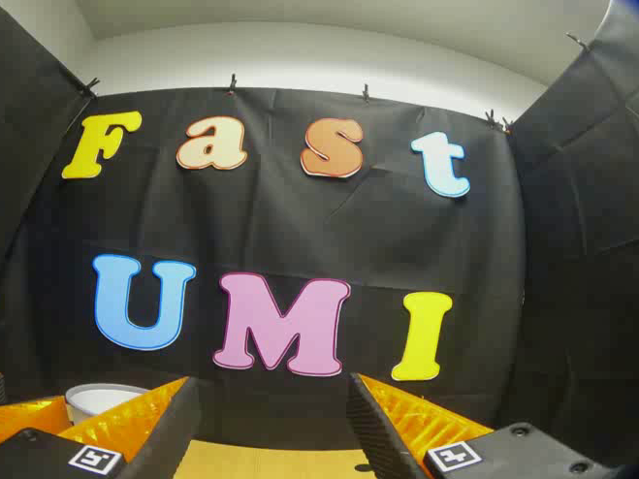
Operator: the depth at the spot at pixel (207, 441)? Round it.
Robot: 67 cm.
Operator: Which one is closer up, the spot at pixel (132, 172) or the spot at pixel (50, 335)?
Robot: The spot at pixel (50, 335).
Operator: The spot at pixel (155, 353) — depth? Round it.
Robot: 73 cm.
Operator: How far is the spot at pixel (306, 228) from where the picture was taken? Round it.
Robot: 93 cm.
